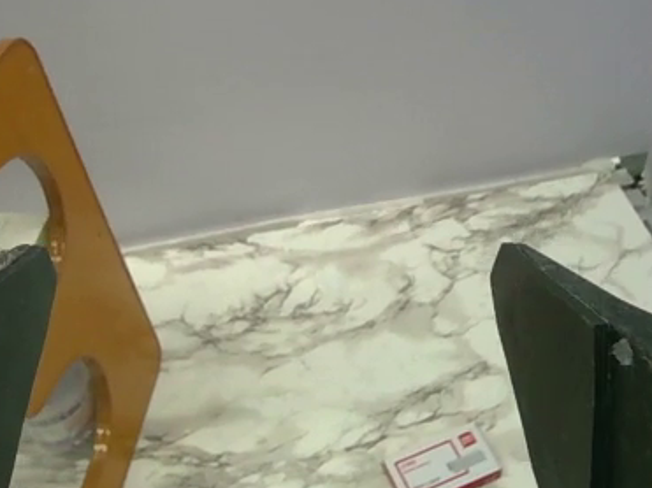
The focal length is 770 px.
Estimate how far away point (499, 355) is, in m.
0.579
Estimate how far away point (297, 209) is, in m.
0.730
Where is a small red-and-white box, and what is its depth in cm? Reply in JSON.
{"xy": [443, 466], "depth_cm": 50.9}
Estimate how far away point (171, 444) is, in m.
0.562
